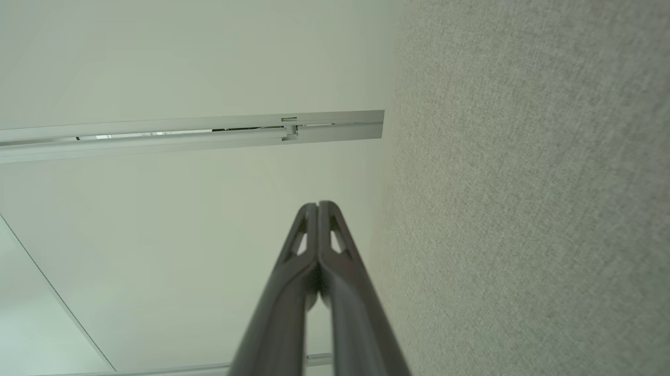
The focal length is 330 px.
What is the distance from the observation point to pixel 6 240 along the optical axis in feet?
2.218

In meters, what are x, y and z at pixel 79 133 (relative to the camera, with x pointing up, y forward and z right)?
(0.108, 0.600, -0.502)

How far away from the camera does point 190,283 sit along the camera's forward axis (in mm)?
861

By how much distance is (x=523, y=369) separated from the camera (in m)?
0.190

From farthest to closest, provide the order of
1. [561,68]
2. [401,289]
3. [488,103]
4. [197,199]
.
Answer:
1. [197,199]
2. [401,289]
3. [488,103]
4. [561,68]

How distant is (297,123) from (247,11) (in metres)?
0.236

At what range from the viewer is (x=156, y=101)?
0.617 meters

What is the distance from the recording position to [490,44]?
0.192 m

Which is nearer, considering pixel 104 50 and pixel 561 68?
pixel 561 68

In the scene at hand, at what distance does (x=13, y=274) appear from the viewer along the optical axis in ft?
2.375

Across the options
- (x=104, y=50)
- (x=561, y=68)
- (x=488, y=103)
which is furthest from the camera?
(x=104, y=50)

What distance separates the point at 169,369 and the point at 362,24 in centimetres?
117.1

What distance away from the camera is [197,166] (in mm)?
698

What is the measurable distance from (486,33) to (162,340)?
1122 millimetres

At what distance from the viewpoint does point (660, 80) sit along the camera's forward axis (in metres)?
0.112

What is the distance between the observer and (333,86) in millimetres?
681

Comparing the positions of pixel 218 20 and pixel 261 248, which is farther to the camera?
pixel 261 248

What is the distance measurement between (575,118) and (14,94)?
2.691ft

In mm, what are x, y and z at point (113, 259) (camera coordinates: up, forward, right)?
(-178, 768, -547)

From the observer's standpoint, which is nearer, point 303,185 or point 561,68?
point 561,68

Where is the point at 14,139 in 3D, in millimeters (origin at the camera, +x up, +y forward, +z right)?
(95, 582, -630)

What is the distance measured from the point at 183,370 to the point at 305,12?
3.715ft

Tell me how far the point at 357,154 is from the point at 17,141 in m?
0.708
